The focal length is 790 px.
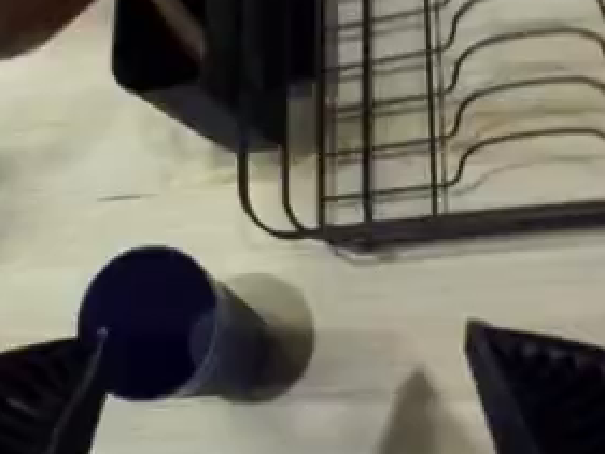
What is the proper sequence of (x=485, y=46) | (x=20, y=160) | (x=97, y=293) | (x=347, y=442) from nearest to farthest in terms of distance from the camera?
(x=97, y=293) → (x=347, y=442) → (x=485, y=46) → (x=20, y=160)

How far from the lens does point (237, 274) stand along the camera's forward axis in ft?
1.566

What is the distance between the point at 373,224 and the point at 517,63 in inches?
5.14

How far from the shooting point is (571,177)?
433 millimetres

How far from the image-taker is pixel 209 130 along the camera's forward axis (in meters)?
0.429

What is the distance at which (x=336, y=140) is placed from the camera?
1.566ft

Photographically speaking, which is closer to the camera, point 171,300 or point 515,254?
point 171,300

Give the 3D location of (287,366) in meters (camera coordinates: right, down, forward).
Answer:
(-0.009, 0.081, 0.452)

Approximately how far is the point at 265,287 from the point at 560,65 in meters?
0.209

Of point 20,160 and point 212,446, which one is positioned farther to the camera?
point 20,160

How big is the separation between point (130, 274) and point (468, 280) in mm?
183

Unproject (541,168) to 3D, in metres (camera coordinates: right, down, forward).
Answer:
(0.131, -0.032, 0.439)

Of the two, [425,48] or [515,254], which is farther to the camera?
[425,48]

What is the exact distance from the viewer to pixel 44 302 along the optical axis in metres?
0.512

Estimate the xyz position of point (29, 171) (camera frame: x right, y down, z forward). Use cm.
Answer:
(-19.0, -3.9, 54.4)

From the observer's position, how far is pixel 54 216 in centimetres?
52.8

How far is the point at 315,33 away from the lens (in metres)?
0.474

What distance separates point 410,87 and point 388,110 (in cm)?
1.9

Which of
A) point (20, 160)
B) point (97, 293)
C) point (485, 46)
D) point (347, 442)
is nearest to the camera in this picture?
point (97, 293)

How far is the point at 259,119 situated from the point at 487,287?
15.3 cm

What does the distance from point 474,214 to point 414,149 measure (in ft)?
0.269

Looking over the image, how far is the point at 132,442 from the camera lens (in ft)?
1.535

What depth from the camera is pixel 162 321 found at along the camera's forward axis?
38.8cm
